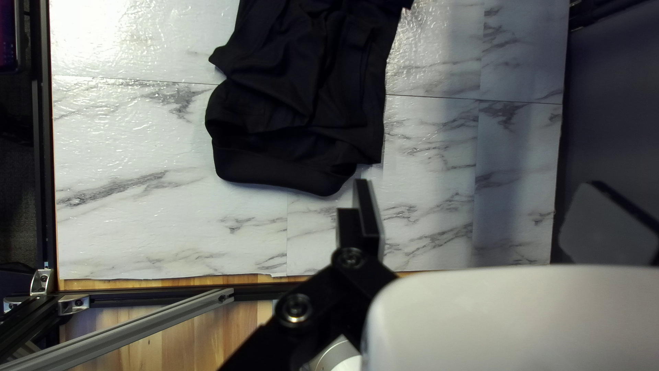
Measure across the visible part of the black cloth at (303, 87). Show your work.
Real size ≈ 23.0 cm
Edge pixels: (225, 75), (384, 100)
Apparent size = sqrt((384 - 225)^2 + (100 - 75)^2) = 161 px
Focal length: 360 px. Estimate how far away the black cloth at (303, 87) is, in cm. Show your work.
Distance = focal length * real size / apparent size = 360 * 23.0 / 161 = 51.4 cm
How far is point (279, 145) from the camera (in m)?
0.513
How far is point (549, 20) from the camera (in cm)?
59.9
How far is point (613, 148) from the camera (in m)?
0.566
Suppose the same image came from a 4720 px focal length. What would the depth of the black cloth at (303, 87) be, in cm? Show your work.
Distance = focal length * real size / apparent size = 4720 * 23.0 / 161 = 674.3 cm
